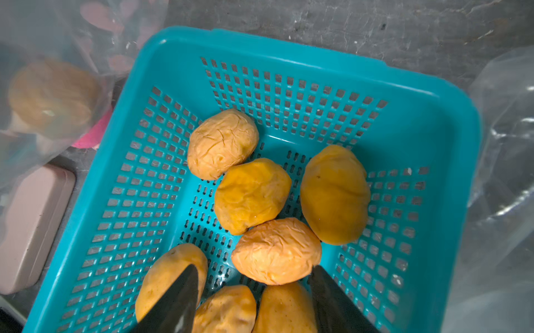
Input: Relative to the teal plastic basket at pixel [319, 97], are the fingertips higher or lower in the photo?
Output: Lower.
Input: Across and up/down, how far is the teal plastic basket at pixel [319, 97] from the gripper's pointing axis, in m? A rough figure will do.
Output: Right 0.05 meters, up 0.07 meters.
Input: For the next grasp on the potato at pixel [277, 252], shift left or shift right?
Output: Right.
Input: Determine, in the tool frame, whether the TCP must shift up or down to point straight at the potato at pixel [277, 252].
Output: Down.
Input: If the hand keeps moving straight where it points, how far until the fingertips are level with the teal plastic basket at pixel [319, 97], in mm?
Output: Around 102 millimeters.
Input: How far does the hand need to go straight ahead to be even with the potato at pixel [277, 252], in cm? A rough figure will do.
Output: Around 5 centimeters.
